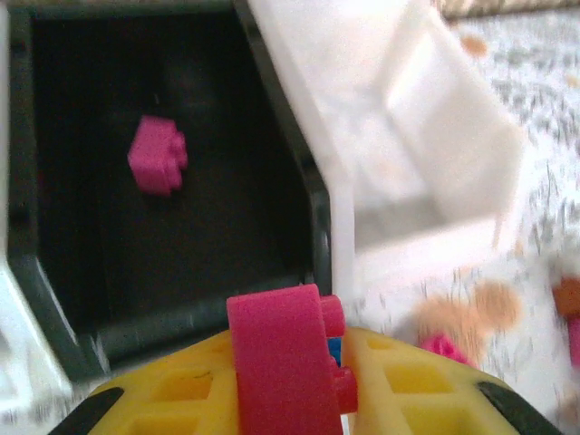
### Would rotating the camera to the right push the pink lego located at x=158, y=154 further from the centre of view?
yes

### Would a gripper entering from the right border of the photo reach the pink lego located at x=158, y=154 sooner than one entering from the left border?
no

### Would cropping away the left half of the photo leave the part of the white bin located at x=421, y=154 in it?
yes

